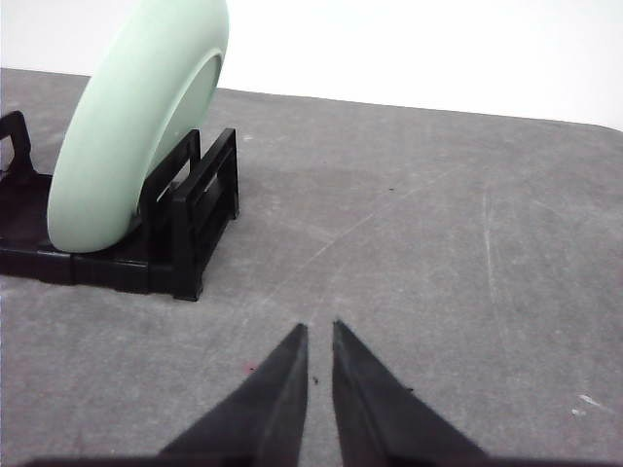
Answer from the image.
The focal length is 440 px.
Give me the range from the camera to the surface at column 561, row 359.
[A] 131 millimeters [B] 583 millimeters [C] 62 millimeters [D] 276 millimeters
[D]

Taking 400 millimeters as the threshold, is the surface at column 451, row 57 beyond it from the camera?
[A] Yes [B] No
[A]

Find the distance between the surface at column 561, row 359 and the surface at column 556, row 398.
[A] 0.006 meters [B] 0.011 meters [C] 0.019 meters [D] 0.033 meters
[D]

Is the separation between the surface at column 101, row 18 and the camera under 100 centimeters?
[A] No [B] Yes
[B]

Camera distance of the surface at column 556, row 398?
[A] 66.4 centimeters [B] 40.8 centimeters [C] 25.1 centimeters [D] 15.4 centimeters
[C]

